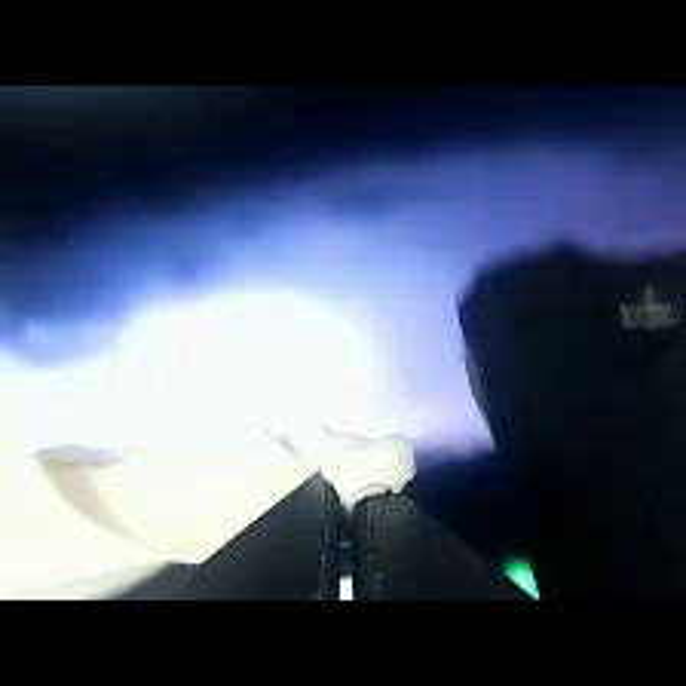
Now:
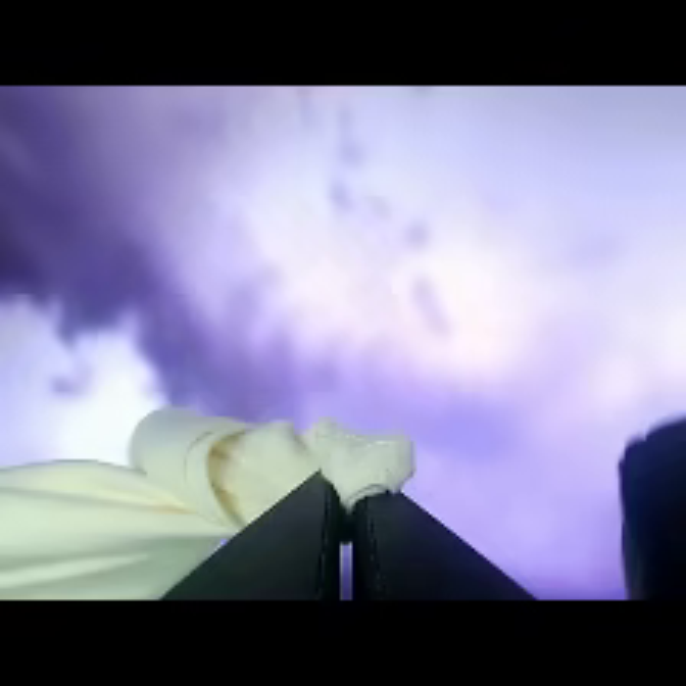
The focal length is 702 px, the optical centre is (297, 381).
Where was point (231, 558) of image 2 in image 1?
on the gripper
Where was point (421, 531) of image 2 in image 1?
on the gripper
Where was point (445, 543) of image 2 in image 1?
on the gripper
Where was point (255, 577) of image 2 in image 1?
on the gripper
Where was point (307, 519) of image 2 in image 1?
on the gripper
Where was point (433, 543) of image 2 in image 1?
on the gripper
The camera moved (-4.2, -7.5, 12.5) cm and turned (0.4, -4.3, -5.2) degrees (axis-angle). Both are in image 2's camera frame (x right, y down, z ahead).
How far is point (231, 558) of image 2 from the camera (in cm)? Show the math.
Same point in image 1: it moves with the camera, so can't triangulate
Depth by eye ≈ 11.4 cm
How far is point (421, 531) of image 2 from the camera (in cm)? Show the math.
Same point in image 1: it moves with the camera, so can't triangulate
Depth by eye ≈ 12.7 cm
